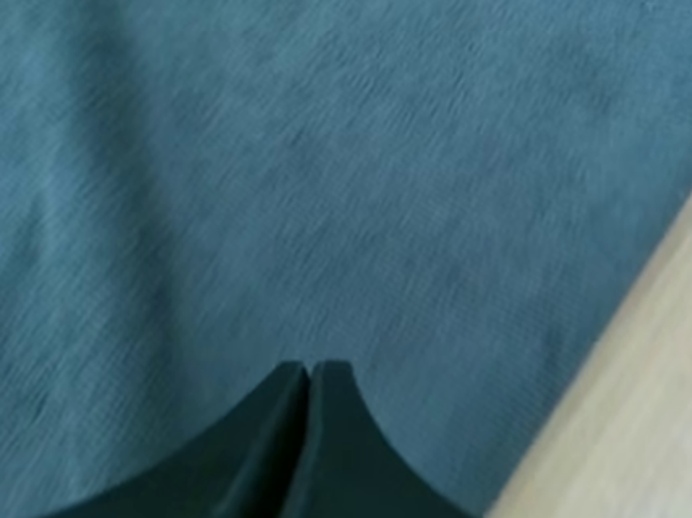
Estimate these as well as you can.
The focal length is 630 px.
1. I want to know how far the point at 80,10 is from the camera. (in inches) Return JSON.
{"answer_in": 8.9}
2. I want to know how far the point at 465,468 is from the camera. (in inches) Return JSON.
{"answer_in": 7.3}
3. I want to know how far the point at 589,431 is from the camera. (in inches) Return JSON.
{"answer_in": 7.1}
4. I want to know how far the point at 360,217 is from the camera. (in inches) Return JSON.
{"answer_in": 7.9}
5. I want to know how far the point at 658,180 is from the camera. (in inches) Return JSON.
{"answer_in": 7.5}
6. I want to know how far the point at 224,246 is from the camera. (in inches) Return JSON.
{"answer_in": 8.2}
